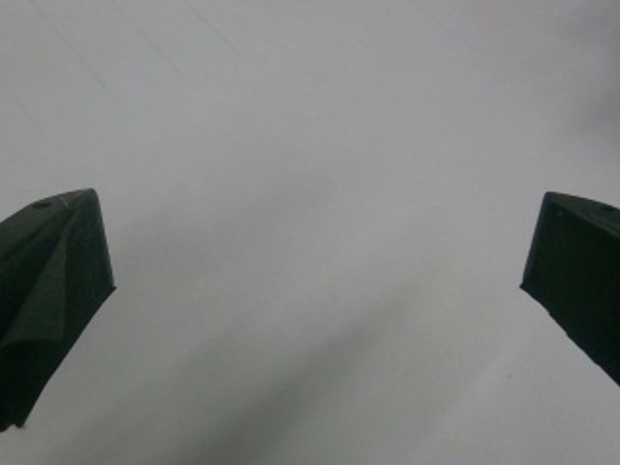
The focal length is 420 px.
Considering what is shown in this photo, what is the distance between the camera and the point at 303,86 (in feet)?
0.633

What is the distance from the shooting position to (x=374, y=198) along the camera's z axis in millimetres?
171

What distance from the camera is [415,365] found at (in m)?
0.140

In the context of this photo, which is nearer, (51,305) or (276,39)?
(51,305)

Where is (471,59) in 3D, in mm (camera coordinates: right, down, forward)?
(89, -96, 234)

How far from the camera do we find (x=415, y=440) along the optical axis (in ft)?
0.421

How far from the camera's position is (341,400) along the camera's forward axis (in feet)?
0.424

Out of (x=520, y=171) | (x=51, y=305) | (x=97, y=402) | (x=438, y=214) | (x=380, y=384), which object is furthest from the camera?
(x=520, y=171)

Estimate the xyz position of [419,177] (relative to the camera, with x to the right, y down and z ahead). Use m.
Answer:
(0.047, -0.024, 0.182)

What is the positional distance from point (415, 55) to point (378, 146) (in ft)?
0.239

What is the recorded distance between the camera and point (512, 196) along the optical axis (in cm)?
18.9

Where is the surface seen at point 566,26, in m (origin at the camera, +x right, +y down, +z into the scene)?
(0.167, -0.134, 0.276)

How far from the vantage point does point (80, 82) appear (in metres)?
0.166

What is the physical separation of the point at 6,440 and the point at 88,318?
55 millimetres

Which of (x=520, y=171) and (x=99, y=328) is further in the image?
(x=520, y=171)

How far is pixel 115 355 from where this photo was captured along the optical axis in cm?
12.0

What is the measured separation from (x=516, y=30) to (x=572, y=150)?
95 mm

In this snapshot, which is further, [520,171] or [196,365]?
[520,171]

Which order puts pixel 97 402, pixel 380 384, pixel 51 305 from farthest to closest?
1. pixel 380 384
2. pixel 97 402
3. pixel 51 305

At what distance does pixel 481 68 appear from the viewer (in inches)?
9.10

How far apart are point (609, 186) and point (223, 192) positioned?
0.184 meters

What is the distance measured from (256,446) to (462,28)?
0.804ft

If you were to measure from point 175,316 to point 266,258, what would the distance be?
36 millimetres
